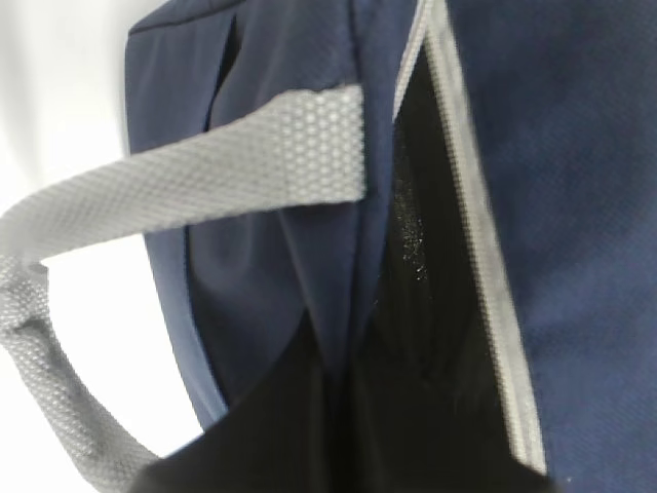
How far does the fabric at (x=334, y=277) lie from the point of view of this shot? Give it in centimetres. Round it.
10 cm
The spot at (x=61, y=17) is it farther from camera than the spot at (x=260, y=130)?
Yes
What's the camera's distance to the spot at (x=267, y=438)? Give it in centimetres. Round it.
7 cm
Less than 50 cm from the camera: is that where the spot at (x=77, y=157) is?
Yes
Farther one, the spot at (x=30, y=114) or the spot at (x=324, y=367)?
The spot at (x=30, y=114)
